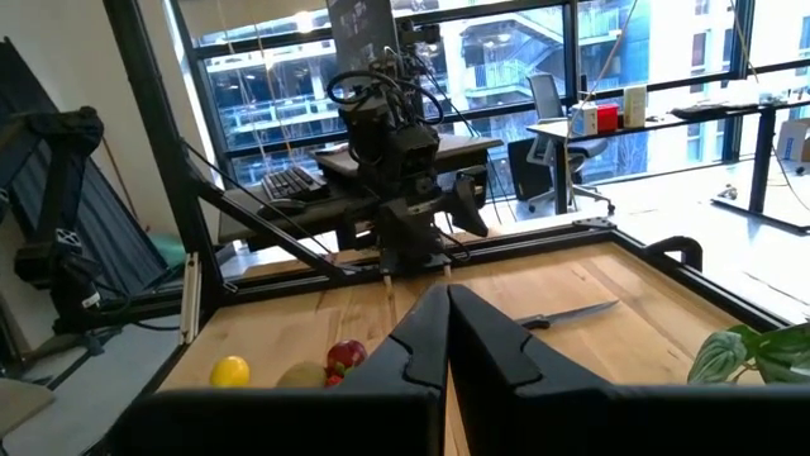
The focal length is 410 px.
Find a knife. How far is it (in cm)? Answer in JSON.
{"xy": [541, 322], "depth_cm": 52.5}
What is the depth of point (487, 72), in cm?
343.7
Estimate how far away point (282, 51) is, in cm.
325.4
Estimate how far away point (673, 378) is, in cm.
41.1
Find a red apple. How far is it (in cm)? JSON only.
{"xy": [347, 355], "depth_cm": 46.8}
